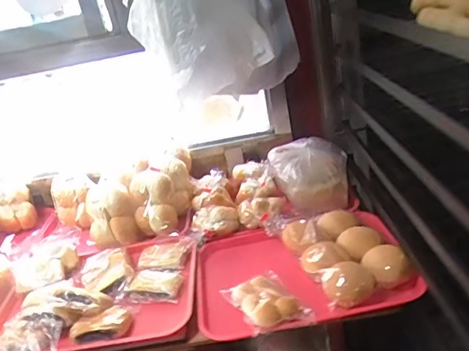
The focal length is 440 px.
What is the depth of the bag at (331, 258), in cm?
91.2
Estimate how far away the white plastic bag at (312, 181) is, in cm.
110.7
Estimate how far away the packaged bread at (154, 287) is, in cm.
90.7
